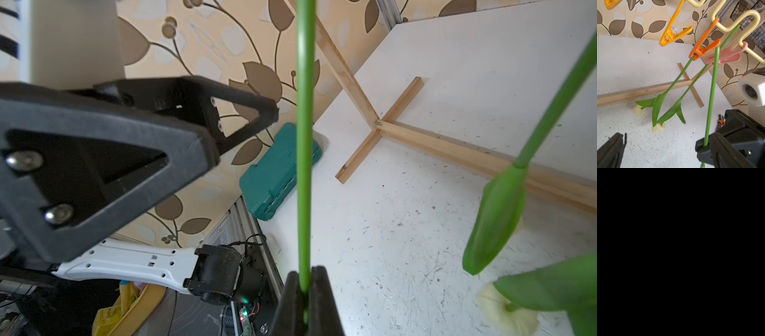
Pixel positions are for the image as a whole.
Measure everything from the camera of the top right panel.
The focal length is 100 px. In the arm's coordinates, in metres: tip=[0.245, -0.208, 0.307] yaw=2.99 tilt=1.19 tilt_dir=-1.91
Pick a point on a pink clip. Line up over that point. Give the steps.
Pink clip: pixel (726, 57)
Spot straight below the gripper: (625, 159)
Error right in the picture ≈ 0.093 m
Error up in the picture ≈ 0.116 m
Picture right, in the arm's axes = (cos(yaw), sin(yaw)) = (cos(2.99), sin(2.99)) = (-0.989, 0.151)
Picture up, in the arm's axes = (-sin(yaw), cos(yaw)) = (-0.151, -0.989)
Move = error right × picture right + error up × picture up = 0.093 × (-0.989, 0.151) + 0.116 × (-0.151, -0.989) = (-0.109, -0.101) m
Target = tip + move = (0.245, -0.208) + (-0.109, -0.101) = (0.136, -0.309) m
Distance to move = √((-0.109)² + (-0.101)²) = 0.149 m
Lined up before the move (within 0.02 m)? 0.149 ≥ 0.02, so no
